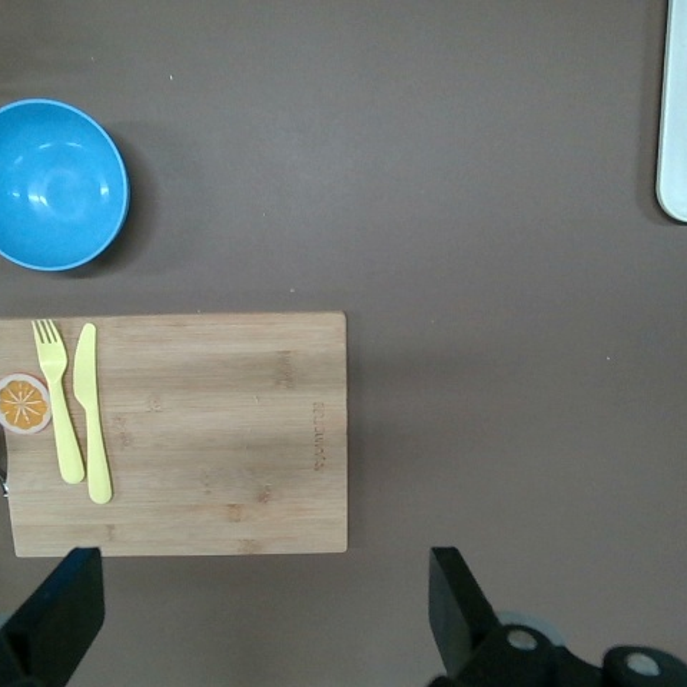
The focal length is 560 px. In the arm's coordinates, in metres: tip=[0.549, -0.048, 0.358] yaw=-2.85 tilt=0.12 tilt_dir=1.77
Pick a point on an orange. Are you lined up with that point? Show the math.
Orange: pixel (22, 411)
Spot straight below the gripper: (295, 339)
Error right in the image ~ -0.256 m
Error up in the image ~ -0.064 m
Image right, in the arm's axes = (cos(yaw), sin(yaw)) = (cos(-2.85), sin(-2.85)) = (-0.958, -0.287)
Image up, in the arm's axes = (-sin(yaw), cos(yaw)) = (0.287, -0.958)
Move = error right * image right + error up * image up = -0.256 * (-0.958, -0.287) + (-0.064) * (0.287, -0.958) = (0.227, 0.135) m
New position = tip + move = (0.549, -0.048) + (0.227, 0.135) = (0.776, 0.087) m
Distance to move = sqrt(0.227**2 + 0.135**2) = 0.264 m
Lined up (within 0.02 m)? 0.264 >= 0.02, so no
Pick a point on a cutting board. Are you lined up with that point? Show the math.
Cutting board: pixel (222, 407)
Spot straight below the gripper: (295, 339)
Error right in the image ~ -0.069 m
Error up in the image ~ -0.064 m
Image right, in the arm's axes = (cos(yaw), sin(yaw)) = (cos(-2.85), sin(-2.85)) = (-0.958, -0.287)
Image up, in the arm's axes = (-sin(yaw), cos(yaw)) = (0.287, -0.958)
Move = error right * image right + error up * image up = -0.069 * (-0.958, -0.287) + (-0.064) * (0.287, -0.958) = (0.048, 0.081) m
New position = tip + move = (0.549, -0.048) + (0.048, 0.081) = (0.597, 0.033) m
Distance to move = sqrt(0.048**2 + 0.081**2) = 0.094 m
Lined up (within 0.02 m)? 0.094 >= 0.02, so no
